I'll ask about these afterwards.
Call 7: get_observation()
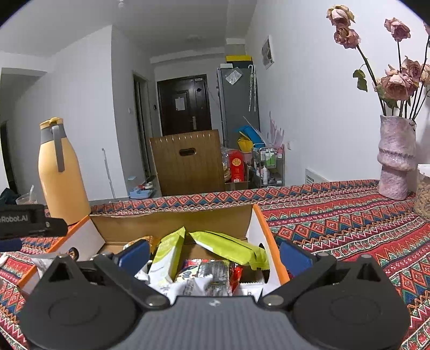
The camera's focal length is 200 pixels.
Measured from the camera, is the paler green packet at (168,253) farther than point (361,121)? No.
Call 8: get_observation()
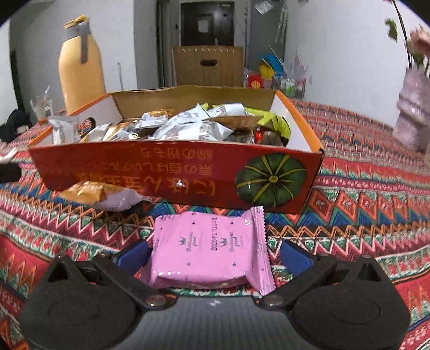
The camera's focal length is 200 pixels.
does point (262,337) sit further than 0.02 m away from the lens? Yes.
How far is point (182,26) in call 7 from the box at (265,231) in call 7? 3.639 m.
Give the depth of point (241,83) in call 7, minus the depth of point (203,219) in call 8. 2.473 m.
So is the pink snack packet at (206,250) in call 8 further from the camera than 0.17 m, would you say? No.
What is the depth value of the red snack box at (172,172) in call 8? 0.164 m.
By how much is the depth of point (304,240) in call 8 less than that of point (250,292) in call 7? 0.051 m.
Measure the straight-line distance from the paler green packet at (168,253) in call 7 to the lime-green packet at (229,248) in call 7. 0.095 m.
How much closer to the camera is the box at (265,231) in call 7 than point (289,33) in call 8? 1.609 m.
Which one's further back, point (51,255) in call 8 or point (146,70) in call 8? Point (146,70) in call 8.
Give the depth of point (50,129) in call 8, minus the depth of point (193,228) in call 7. -0.151 m.
